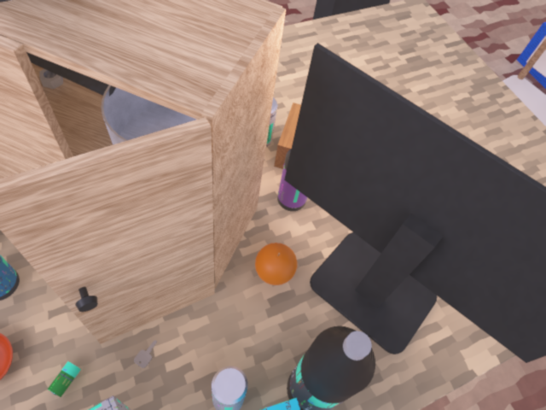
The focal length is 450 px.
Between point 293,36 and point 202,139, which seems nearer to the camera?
point 202,139

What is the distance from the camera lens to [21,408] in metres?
0.72

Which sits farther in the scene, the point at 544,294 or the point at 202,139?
the point at 544,294

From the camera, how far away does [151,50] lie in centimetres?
49.2

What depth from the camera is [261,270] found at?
0.83 meters

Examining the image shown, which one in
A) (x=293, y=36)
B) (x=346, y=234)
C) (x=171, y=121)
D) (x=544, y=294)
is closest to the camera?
(x=544, y=294)

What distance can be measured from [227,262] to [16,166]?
15.79 inches

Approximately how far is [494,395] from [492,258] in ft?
4.49

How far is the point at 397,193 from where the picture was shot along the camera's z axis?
0.66 m

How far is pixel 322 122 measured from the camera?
2.187 feet

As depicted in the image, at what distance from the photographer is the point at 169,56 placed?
0.49 metres

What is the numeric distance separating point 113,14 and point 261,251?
480 millimetres

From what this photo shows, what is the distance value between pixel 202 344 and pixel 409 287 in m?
0.42

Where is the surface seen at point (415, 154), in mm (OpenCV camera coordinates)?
(187, -67, 585)

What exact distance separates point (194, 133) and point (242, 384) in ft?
1.29

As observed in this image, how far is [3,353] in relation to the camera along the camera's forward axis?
0.76 metres

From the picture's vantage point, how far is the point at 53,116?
0.57 m

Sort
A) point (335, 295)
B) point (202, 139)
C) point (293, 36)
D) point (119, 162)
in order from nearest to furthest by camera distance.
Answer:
point (119, 162), point (202, 139), point (335, 295), point (293, 36)

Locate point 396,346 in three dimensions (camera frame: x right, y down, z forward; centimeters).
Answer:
(23.0, 26.3, 83.0)

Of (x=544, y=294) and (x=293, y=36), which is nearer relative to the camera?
(x=544, y=294)

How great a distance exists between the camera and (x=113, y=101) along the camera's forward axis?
0.67 metres

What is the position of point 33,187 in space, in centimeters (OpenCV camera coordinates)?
(-21.4, -1.6, 39.8)

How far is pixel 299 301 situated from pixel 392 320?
18.1 cm
